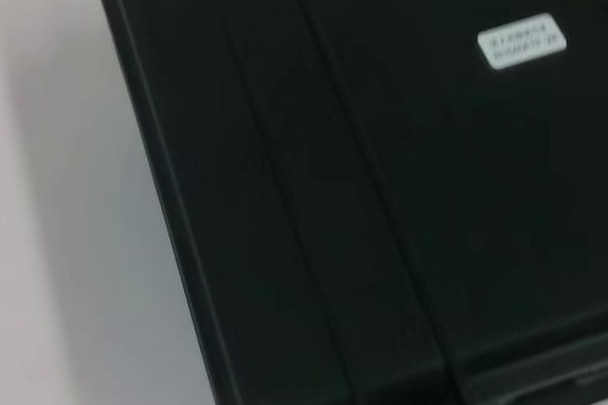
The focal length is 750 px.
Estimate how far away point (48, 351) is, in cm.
32.2
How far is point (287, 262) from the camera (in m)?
0.222
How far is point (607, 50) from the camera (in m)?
0.255
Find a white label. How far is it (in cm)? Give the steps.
Location: (525, 40)
Endpoints: (484, 53), (560, 29)
Apparent size = √((560 - 484)² + (53 - 29)²) = 80 px
True size ≈ 2.8 cm
Distance = focal length · true size / apparent size = 750 · 2.8 / 80 = 26.2 cm
